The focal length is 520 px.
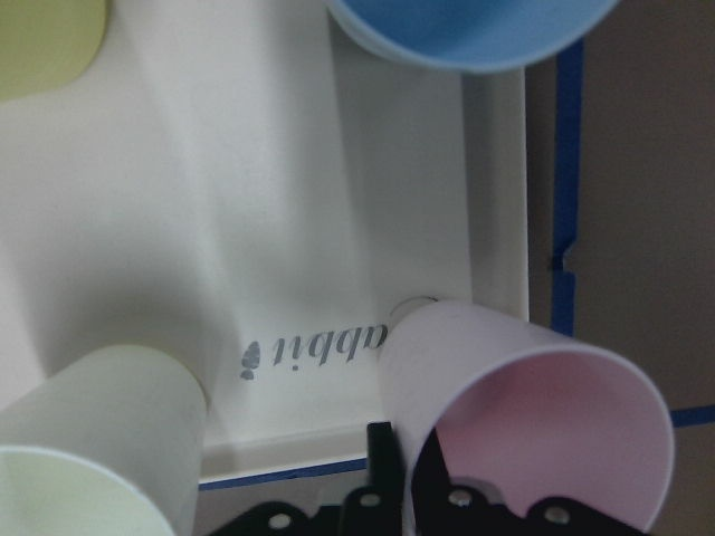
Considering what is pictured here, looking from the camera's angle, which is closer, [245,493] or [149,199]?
[149,199]

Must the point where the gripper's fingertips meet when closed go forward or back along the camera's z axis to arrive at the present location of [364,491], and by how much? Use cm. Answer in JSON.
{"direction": "back", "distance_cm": 4.5}

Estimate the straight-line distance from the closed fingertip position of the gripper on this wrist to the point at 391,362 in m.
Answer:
0.04

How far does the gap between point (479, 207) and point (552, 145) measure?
36mm

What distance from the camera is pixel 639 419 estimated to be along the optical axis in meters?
0.15

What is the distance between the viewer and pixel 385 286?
0.687ft

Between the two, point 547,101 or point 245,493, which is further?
point 245,493

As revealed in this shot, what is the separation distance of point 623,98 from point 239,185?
150 mm

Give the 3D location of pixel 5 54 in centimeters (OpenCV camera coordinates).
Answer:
(-8.7, -5.2, 12.4)

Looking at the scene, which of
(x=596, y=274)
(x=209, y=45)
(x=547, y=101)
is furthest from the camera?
(x=596, y=274)

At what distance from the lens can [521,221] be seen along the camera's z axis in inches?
8.19

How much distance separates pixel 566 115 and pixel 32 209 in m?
0.20

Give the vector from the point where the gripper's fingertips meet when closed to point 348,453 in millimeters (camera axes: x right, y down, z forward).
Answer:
(-18, 24, 69)

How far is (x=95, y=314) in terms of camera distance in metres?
0.20

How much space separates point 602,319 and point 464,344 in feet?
0.33

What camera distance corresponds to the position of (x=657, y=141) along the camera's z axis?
0.670 ft

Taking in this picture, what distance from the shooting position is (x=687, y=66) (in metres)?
0.20

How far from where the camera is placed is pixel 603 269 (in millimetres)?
219

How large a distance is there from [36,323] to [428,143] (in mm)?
166

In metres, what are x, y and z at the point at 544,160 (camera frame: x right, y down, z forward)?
(0.071, -0.042, 0.202)

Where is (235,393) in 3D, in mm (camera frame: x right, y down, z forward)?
(-53, 53, 217)

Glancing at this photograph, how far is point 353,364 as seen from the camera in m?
0.22

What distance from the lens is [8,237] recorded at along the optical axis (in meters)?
0.19

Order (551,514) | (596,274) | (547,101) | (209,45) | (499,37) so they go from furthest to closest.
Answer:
(596,274)
(547,101)
(209,45)
(499,37)
(551,514)

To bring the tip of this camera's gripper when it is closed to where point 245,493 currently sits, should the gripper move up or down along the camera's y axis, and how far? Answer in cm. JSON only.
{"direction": "down", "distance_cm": 4.4}

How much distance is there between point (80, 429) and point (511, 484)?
141mm

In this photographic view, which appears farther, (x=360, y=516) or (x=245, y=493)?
(x=245, y=493)
